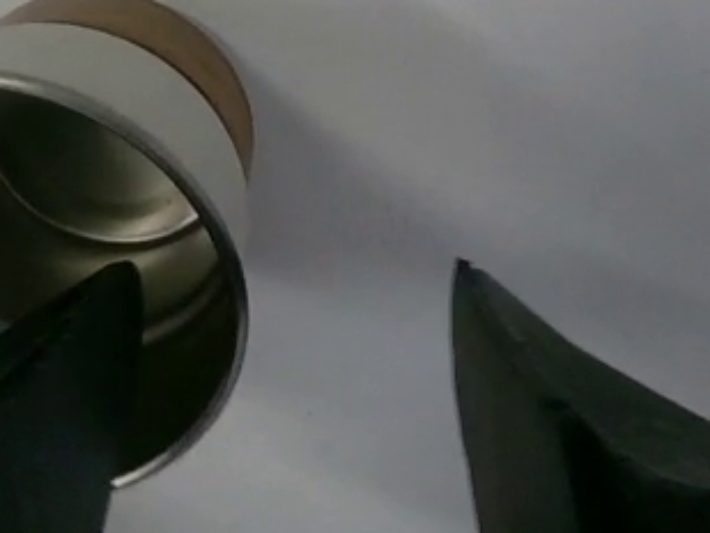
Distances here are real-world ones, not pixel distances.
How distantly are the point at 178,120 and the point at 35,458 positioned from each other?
0.063 meters

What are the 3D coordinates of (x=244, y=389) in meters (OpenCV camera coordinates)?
(-0.030, 0.033, 0.252)

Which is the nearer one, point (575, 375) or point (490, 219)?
point (575, 375)

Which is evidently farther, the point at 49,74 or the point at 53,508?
the point at 49,74

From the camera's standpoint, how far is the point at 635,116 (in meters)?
0.216

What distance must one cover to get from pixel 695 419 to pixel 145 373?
114 mm

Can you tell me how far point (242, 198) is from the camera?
0.164 metres

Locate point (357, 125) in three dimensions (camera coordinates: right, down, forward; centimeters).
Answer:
(0.0, -3.4, 21.5)

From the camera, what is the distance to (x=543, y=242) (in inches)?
9.15

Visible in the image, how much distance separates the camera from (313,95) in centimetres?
21.1

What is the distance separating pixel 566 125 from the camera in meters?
0.217

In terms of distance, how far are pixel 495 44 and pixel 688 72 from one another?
47 millimetres

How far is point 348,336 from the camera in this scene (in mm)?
244

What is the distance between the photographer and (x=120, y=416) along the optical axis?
0.138 meters

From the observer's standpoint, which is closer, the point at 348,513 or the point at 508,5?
the point at 508,5

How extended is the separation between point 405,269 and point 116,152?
7.8 centimetres

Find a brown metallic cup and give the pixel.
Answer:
(122, 86)

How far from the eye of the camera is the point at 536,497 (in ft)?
0.298
